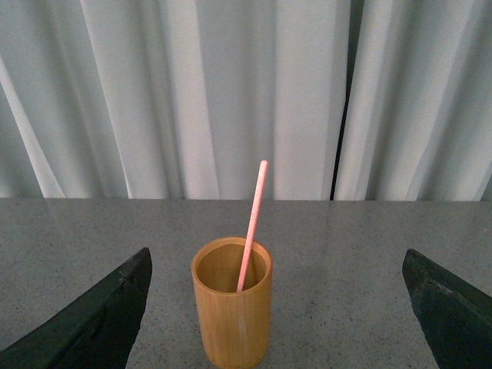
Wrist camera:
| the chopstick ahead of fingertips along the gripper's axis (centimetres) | 19 |
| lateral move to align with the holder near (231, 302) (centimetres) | left by 2 |
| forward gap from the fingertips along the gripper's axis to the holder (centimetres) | 11 |
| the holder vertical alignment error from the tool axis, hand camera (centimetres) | down by 16 |
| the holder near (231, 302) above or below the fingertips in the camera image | below |
